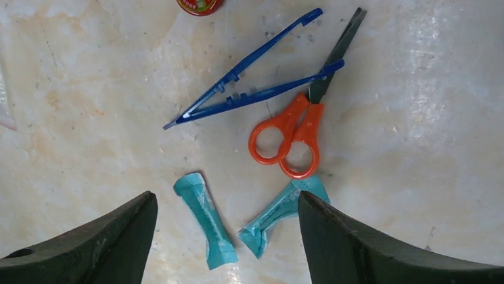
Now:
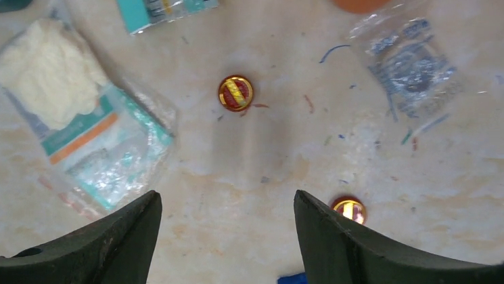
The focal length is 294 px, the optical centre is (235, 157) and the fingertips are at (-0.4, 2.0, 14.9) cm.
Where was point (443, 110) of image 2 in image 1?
out of view
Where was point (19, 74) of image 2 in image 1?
out of view
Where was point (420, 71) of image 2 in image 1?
out of view
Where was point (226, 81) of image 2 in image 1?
out of view
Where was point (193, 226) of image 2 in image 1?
[62, 88]
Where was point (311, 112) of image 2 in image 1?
out of view
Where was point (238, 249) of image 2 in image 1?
[114, 100]
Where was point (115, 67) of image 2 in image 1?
out of view
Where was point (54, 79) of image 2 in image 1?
out of view
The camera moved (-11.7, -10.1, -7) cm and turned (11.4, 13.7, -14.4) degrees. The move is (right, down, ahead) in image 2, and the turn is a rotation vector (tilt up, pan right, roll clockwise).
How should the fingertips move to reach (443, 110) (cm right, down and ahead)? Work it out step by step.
In image 1: out of view, so can't triangulate
Depth by eye ≈ 19.6 cm
Right of the camera ≈ 14.1 cm
Down from the camera ≈ -3.2 cm
From the fingertips = (right, down, depth) − fingertips = (14.1, -3.2, 19.6) − (-0.4, 2.0, 14.9) = (14.5, -5.2, 4.7) cm
Is that point where the fingertips would close? no
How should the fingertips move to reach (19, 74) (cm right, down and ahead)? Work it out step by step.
In image 1: out of view, so can't triangulate
Depth by eye ≈ 22.5 cm
Right of the camera ≈ -16.8 cm
Down from the camera ≈ -6.5 cm
From the fingertips = (right, down, depth) − fingertips = (-16.8, -6.5, 22.5) − (-0.4, 2.0, 14.9) = (-16.4, -8.5, 7.6) cm
Is that point where the fingertips would close? no
